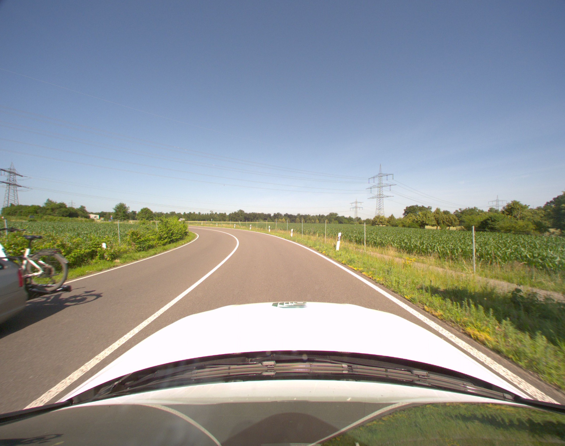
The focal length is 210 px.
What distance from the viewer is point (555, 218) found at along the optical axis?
94.9 ft

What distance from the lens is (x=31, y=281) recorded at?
134 inches

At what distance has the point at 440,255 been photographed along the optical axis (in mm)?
12813

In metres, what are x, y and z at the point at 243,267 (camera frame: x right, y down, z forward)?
(-1.49, 1.59, 7.38)

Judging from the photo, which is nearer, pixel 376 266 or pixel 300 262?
pixel 376 266

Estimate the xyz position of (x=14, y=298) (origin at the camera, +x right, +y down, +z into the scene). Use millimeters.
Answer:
(-4061, 1138, 3157)

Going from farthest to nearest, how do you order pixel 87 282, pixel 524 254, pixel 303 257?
pixel 524 254
pixel 303 257
pixel 87 282

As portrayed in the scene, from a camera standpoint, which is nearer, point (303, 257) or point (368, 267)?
point (368, 267)

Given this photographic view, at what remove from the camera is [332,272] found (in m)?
6.47

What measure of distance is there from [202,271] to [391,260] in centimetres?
679

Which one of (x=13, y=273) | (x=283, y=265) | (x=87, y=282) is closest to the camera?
(x=13, y=273)

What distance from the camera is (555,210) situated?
28.6 metres

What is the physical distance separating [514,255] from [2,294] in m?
17.3

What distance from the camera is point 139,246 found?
12.9 m

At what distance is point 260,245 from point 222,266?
22.7 feet

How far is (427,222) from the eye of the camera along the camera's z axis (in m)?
68.3

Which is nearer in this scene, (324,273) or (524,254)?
(324,273)

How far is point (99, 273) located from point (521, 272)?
14993 millimetres

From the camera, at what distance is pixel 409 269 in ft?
20.3

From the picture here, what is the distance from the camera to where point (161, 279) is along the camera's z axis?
616 cm

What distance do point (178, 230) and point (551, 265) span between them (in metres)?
25.9

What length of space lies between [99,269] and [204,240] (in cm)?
1807

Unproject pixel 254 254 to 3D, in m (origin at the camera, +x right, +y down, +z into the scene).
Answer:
(-1.59, 1.61, 10.53)
